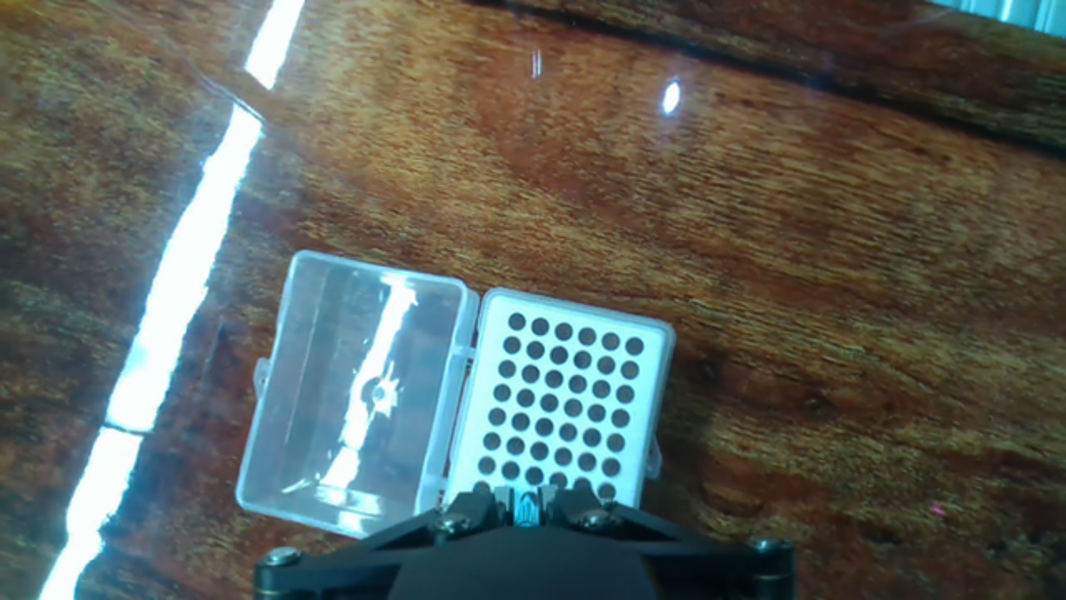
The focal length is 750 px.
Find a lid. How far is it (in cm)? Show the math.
Position in the image: (345, 452)
Edge pixels: (332, 528), (384, 266)
Apparent size = sqrt((384 - 332)^2 + (528 - 266)^2) = 267 px
Physical size ≈ 13.3 cm
Distance from the camera = focal length * physical size / apparent size = 750 * 13.3 / 267 = 37.4 cm
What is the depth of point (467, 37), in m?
0.398
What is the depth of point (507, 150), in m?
0.392
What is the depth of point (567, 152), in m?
0.391
